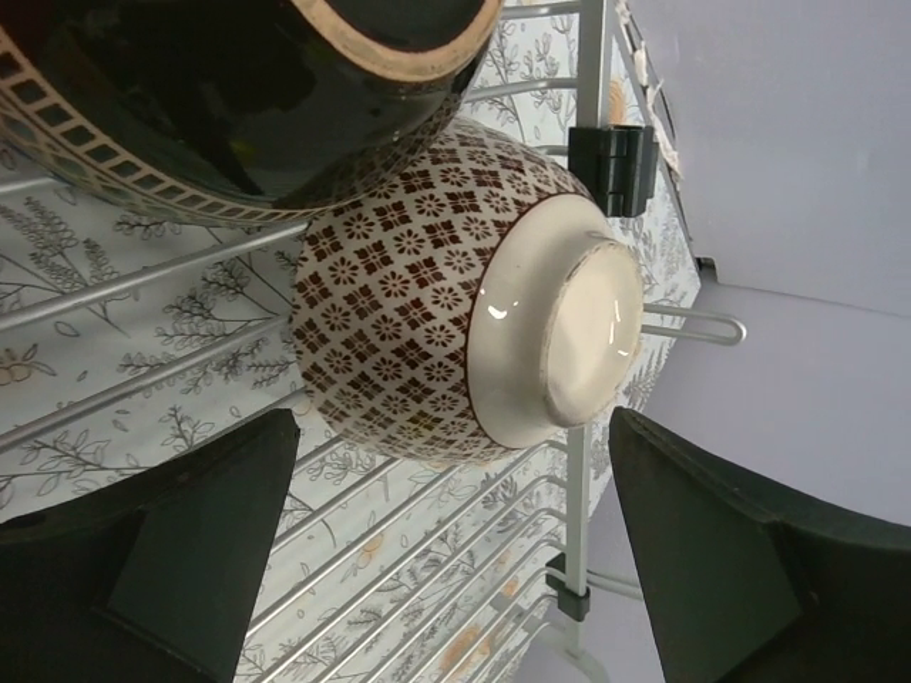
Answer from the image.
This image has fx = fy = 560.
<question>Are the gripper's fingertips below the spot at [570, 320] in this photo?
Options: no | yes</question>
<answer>yes</answer>
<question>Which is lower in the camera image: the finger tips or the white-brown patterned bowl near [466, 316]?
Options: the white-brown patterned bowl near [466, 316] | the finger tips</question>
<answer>the finger tips</answer>
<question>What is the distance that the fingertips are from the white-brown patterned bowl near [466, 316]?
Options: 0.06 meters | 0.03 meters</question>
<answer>0.03 meters</answer>
